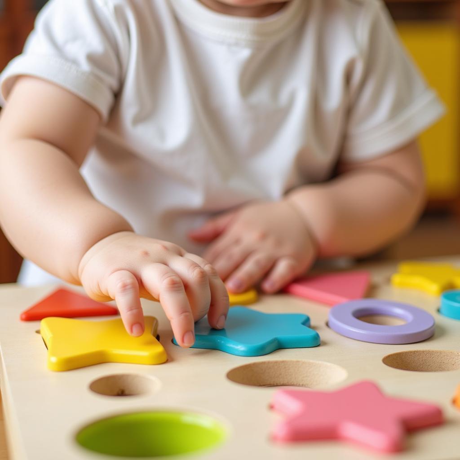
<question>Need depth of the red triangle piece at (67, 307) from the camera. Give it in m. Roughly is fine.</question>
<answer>0.56</answer>
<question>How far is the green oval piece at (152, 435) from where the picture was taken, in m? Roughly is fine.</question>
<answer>0.42</answer>
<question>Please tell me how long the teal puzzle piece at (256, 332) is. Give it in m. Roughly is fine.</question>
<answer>0.07</answer>
